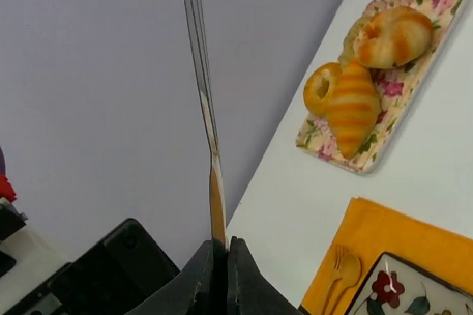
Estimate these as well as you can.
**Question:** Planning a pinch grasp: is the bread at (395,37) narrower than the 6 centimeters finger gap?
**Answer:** No

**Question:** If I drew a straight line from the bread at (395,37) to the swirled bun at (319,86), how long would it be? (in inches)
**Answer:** Around 6.6 inches

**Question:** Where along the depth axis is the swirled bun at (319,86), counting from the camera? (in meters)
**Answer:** Around 0.706 meters

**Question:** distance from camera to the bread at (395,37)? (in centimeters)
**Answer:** Around 56.2 centimeters

